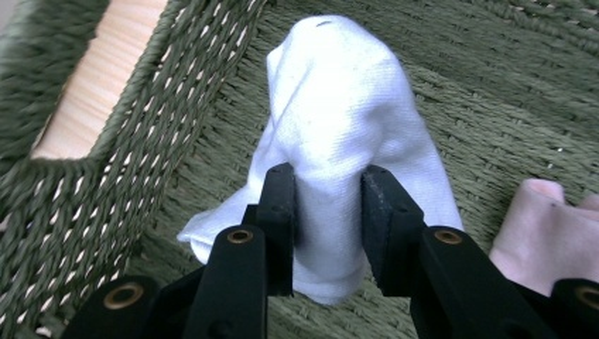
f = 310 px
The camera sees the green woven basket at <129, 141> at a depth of 14.3 cm.
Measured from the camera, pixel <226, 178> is 19.0 cm away.
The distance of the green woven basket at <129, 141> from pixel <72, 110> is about 11.2 cm.
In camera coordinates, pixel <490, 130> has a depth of 16.8 cm.
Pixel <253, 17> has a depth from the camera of 18.1 cm.
